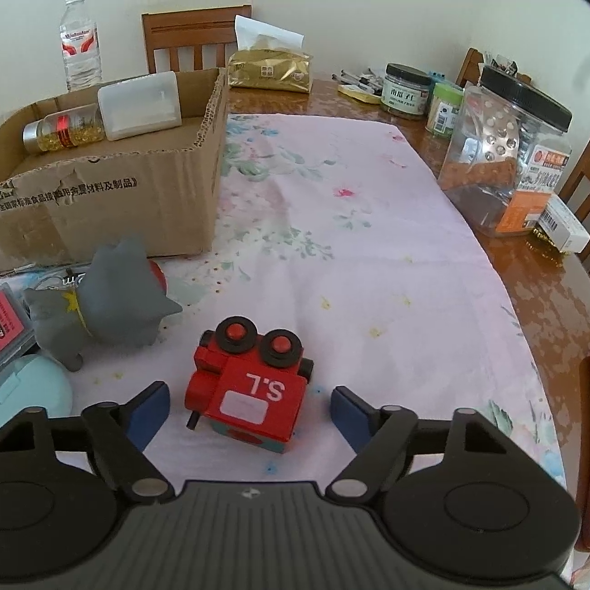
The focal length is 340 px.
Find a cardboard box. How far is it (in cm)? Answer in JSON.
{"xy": [6, 212], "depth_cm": 16.5}
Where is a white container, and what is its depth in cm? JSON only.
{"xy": [139, 105], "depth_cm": 28.7}
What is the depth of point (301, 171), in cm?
28.6
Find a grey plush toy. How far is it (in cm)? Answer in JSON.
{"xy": [119, 304], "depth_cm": 15.1}
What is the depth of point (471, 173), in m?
0.25
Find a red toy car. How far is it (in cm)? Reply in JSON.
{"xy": [250, 380], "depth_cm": 12.5}
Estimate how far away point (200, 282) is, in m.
0.20
